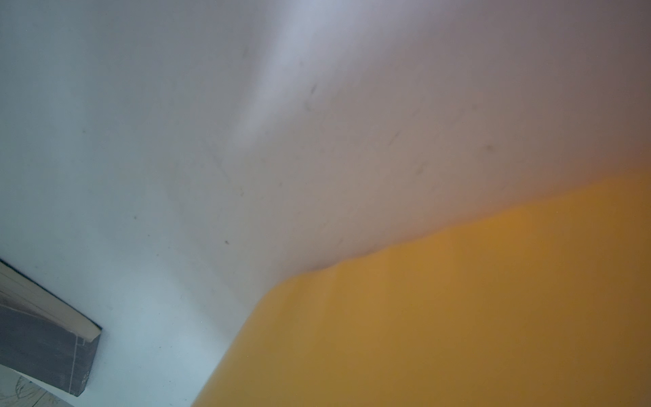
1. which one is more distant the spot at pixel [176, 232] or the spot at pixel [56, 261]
spot at pixel [56, 261]
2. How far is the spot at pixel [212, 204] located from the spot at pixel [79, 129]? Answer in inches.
2.1
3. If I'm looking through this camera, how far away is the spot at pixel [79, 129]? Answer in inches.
3.2
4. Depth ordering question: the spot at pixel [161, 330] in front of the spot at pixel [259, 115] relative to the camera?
Nope.
